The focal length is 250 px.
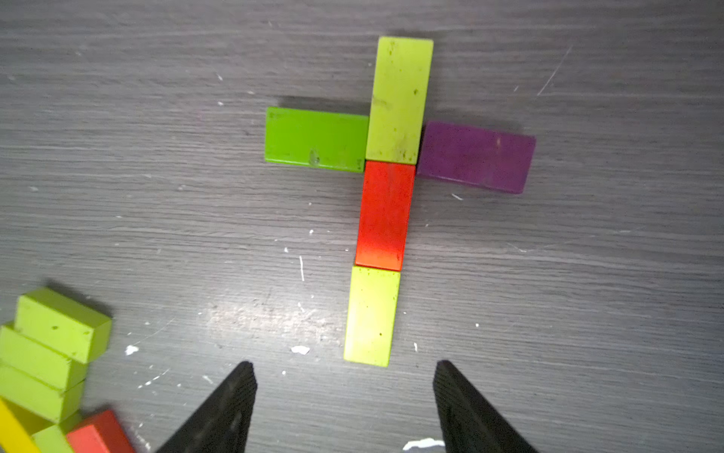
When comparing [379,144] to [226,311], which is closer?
[379,144]

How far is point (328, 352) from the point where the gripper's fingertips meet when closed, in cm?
9.1

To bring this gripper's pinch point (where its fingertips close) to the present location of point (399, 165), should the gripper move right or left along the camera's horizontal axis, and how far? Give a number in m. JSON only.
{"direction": "right", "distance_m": 0.027}

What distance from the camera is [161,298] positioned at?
0.616ft

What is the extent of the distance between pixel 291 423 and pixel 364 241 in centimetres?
14.7

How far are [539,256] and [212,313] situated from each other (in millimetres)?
221

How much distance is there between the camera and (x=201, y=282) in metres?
0.182

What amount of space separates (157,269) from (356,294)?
14.7 centimetres

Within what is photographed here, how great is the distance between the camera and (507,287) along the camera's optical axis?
0.158 metres

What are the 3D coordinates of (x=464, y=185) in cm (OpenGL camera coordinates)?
(6.6, 2.3, -14.7)

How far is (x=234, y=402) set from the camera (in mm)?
77

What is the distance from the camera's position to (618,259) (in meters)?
0.148

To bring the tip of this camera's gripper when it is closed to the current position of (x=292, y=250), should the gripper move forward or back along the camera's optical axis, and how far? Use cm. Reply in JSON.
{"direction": "forward", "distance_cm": 7.6}

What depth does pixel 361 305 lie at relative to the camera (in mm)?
157

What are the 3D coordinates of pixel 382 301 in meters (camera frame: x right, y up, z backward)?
(0.020, -0.041, -0.155)

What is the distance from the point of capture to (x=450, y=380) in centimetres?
8.2

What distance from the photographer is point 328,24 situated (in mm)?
147

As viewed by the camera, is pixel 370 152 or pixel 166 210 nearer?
pixel 370 152

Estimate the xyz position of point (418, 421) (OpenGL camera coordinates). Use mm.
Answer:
(49, -128, -180)

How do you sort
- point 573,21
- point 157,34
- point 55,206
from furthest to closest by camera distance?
point 55,206 → point 157,34 → point 573,21

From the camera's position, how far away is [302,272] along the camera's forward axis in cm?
17.3

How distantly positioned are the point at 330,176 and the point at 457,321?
0.121m

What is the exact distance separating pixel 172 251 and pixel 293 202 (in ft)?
0.315

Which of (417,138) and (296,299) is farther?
(296,299)

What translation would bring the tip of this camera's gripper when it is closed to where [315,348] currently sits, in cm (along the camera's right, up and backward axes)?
(-2.5, -2.9, -8.5)

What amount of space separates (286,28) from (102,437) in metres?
0.307

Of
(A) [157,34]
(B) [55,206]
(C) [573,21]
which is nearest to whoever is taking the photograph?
(C) [573,21]
